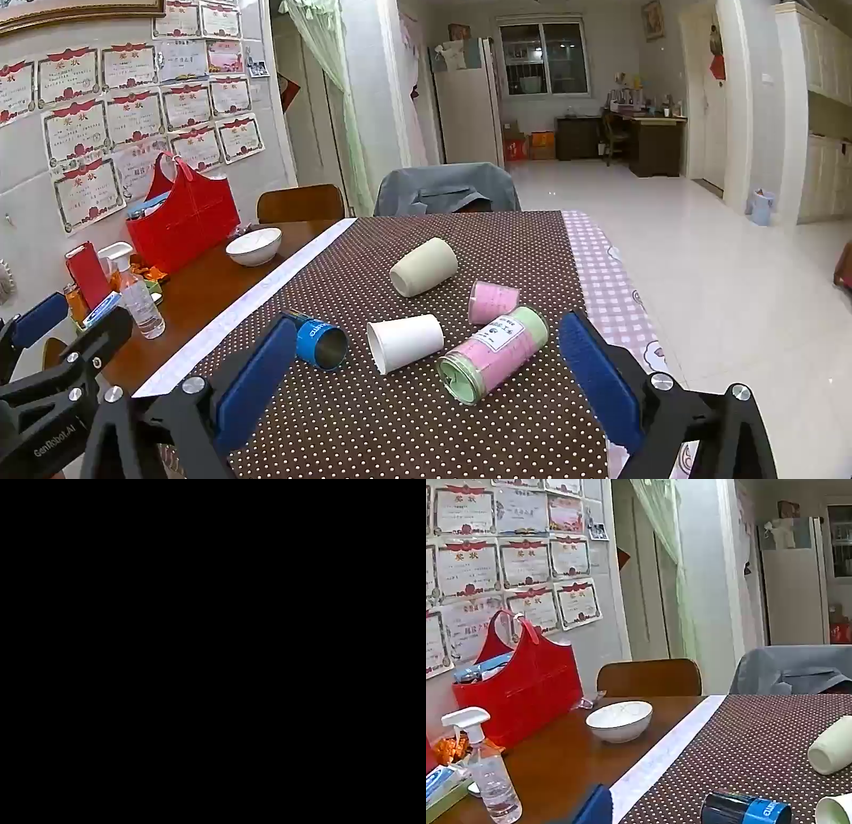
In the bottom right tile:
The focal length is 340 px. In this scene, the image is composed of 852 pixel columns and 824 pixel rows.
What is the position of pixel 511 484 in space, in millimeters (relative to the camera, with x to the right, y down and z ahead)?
(-528, -643, 1163)

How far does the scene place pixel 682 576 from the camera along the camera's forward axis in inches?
98.77

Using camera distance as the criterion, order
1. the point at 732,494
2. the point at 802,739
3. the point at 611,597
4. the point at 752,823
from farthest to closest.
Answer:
the point at 732,494 → the point at 611,597 → the point at 802,739 → the point at 752,823

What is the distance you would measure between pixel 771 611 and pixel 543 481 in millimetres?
3190

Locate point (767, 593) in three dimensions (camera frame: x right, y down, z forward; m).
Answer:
(1.465, -0.703, 3.787)

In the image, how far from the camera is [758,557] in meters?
3.65

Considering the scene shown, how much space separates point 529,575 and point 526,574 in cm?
1.5

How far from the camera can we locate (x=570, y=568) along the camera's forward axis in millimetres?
1486

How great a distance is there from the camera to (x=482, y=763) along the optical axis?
534mm

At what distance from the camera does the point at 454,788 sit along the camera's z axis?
648 millimetres

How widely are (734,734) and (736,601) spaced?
1.92 m

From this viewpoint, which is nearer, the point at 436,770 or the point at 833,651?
the point at 436,770

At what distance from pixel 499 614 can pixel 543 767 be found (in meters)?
0.61

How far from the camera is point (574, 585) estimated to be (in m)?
1.52

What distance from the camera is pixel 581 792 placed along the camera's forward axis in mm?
604

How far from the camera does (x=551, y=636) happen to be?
137.4 centimetres

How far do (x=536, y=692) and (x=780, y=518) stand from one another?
3.81 m

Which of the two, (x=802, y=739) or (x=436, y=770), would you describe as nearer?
(x=802, y=739)

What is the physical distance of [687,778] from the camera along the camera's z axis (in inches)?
22.94

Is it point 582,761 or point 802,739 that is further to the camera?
point 582,761

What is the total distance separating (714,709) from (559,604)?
831mm

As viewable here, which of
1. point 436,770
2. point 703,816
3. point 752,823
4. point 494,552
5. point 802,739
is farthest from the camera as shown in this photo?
point 494,552

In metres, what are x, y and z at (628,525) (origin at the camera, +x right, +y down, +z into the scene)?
(-0.121, -0.956, 2.520)
